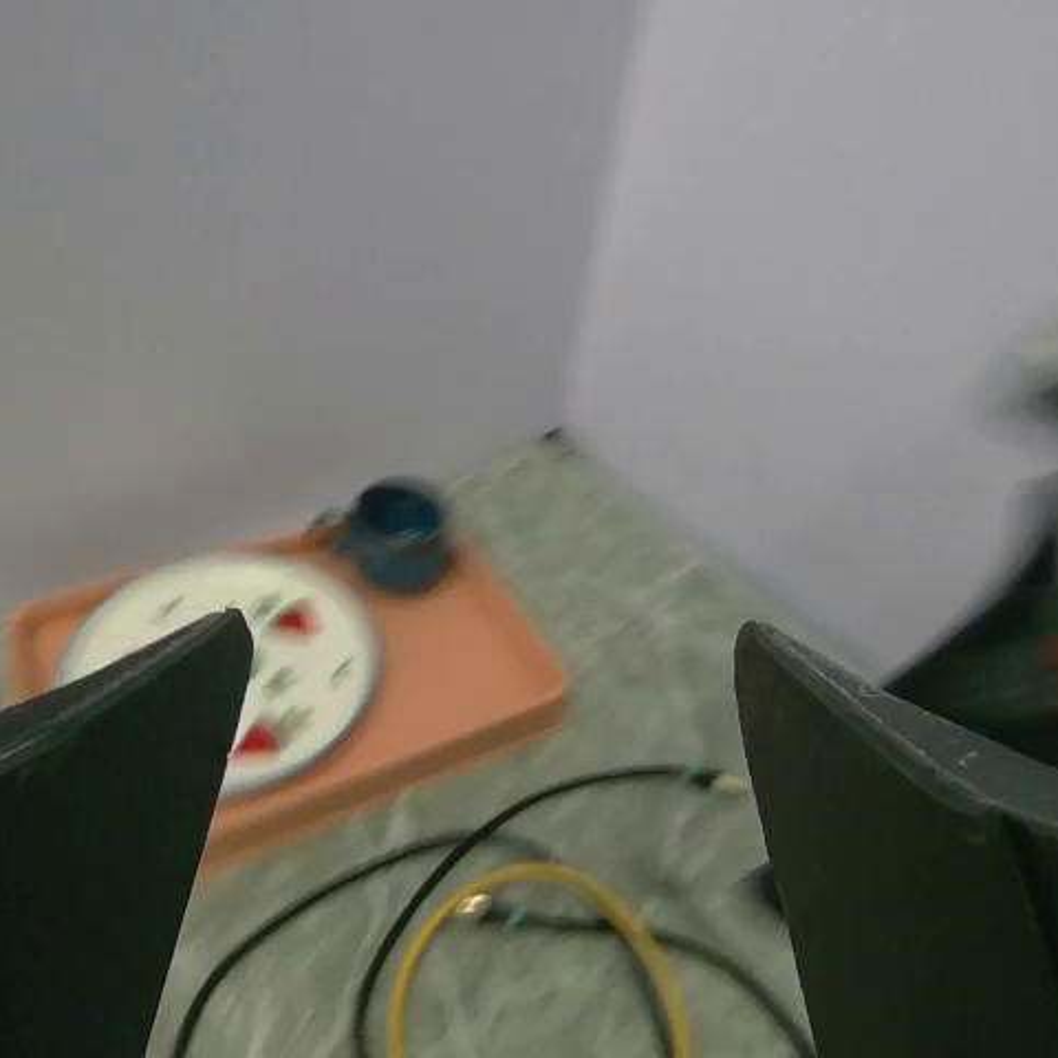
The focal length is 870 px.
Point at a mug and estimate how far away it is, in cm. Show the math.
Pixel: (391, 530)
Opposite edges: (364, 492), (431, 585)
Size in pixels = sqrt((431 - 364)^2 + (585 - 492)^2) = 115 px
Real size ≈ 8.9 cm
Depth = focal length * real size / size in pixels = 870 * 8.9 / 115 = 67.3 cm
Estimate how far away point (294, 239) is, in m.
0.579
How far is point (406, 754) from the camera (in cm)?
55.2
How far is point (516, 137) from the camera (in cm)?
65.0
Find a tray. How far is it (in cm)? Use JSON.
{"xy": [470, 682], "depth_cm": 63.0}
